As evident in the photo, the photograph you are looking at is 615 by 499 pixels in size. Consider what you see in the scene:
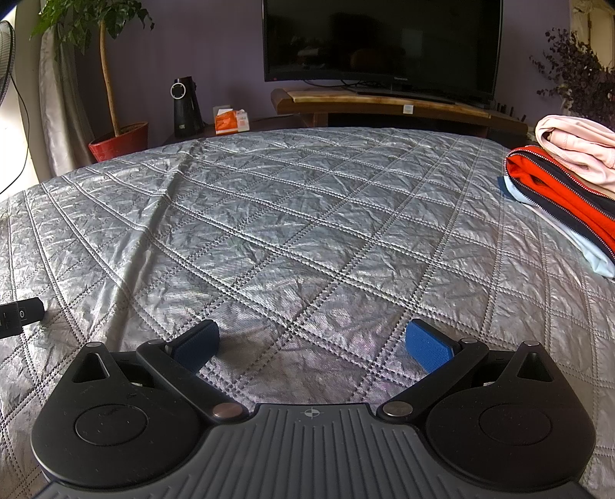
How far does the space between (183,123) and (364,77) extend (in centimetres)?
73.4

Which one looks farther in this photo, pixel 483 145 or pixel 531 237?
pixel 483 145

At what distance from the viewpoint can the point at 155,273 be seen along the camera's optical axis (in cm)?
19.5

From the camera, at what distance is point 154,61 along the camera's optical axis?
93.1 cm

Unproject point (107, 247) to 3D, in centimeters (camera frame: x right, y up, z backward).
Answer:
(-19.5, 1.3, -22.2)

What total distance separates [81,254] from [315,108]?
0.845 metres

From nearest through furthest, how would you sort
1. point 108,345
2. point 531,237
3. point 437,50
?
point 108,345 < point 531,237 < point 437,50

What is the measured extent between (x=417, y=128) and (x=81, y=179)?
110.8cm

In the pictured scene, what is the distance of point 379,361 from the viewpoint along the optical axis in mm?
144

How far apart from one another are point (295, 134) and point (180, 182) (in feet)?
0.719

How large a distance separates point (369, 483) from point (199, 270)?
0.189 meters

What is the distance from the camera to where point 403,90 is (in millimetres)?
1036

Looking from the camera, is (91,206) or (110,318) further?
(91,206)

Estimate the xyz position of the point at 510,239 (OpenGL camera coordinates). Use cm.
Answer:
(19.1, 2.1, -23.2)

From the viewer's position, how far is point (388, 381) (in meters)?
0.135

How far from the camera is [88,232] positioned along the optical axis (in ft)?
0.809

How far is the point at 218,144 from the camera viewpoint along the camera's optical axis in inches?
16.84

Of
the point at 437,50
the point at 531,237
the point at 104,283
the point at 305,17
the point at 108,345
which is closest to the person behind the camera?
the point at 108,345

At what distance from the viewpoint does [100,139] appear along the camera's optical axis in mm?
829

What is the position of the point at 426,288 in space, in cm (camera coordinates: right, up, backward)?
(7.7, -1.8, -18.6)

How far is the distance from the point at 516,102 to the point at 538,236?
5.775 feet

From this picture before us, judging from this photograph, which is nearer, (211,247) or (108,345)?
(108,345)

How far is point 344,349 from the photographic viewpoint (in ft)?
0.493
